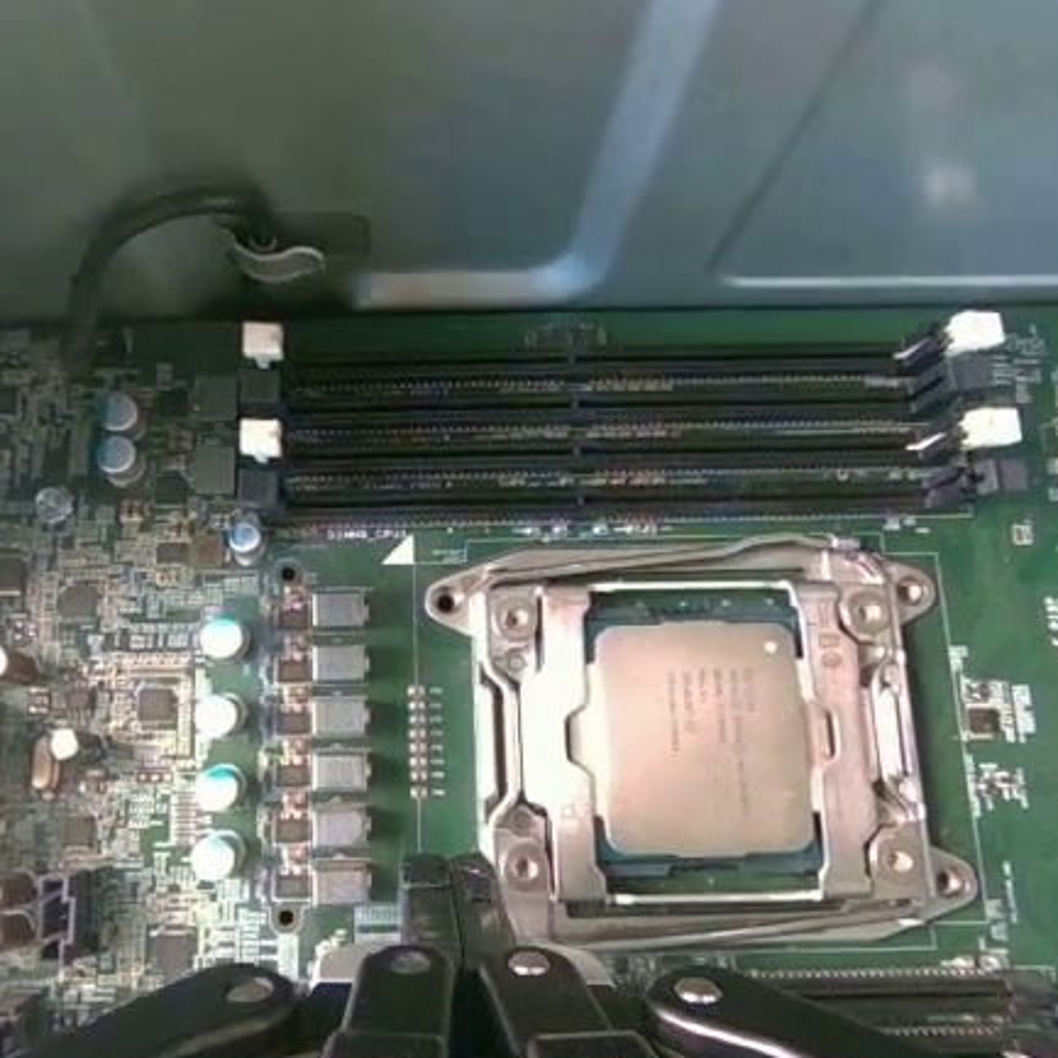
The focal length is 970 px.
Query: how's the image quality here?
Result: well lit but a bit soft and blurry
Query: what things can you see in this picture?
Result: there's a green circuit board with a processor in a metal socket frame, memory slots, capacitors, a black cable, a metal case panel and a black gripper.
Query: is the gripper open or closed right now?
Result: the gripper looks closed, with its two fingertips together.
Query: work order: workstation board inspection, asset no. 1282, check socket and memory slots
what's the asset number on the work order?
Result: asset no. 1282
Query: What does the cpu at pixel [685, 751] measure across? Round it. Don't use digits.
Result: Four centimetres.
